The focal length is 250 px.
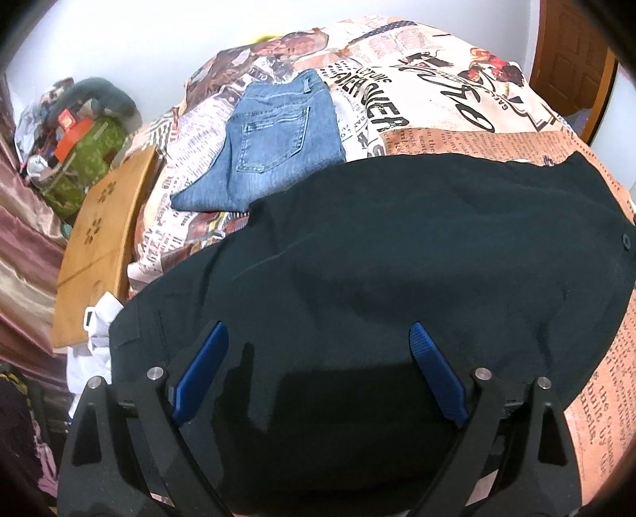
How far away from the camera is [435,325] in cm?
11.0

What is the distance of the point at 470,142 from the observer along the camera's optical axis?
23.1cm

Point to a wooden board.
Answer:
(103, 247)

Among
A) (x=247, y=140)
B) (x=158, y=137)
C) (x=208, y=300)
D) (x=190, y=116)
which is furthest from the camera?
(x=158, y=137)

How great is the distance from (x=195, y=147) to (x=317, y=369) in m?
0.425

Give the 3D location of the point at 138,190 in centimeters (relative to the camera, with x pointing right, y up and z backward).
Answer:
(-39.5, 14.3, -41.4)

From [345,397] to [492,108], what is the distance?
391 millimetres

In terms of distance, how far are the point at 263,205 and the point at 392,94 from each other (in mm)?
227

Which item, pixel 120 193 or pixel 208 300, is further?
pixel 120 193

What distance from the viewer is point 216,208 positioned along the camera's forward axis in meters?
0.295

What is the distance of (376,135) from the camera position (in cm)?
23.3

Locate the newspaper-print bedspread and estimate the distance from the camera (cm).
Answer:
(437, 103), 24.2 cm

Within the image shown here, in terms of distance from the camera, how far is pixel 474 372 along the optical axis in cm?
6.5

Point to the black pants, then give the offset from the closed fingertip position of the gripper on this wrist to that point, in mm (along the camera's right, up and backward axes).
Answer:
(398,255), offset (43, 35, 3)

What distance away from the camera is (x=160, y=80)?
0.890 m

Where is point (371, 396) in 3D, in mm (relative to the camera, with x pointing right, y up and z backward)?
(24, -65, -99)

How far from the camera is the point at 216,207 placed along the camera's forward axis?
29.3cm

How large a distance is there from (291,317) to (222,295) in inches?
2.37

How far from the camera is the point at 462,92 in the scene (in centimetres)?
24.9

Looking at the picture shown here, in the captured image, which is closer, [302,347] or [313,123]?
[302,347]
